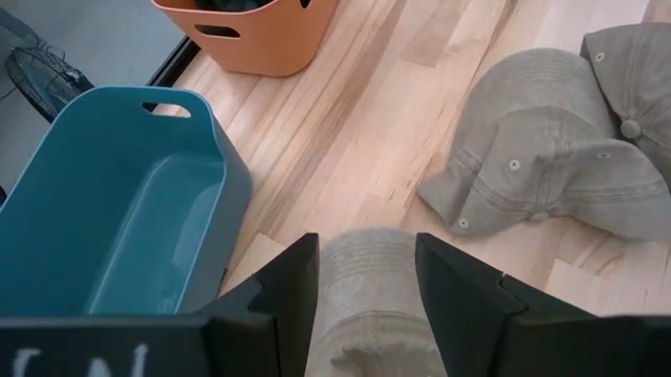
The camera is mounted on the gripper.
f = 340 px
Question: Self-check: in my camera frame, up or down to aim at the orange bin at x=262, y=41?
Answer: up

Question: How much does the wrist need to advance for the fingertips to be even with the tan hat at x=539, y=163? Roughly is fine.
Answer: approximately 16 centimetres

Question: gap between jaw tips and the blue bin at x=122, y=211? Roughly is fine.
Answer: approximately 40 centimetres

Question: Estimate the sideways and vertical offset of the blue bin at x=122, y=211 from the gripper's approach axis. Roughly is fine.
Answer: left by 27 centimetres / down by 10 centimetres

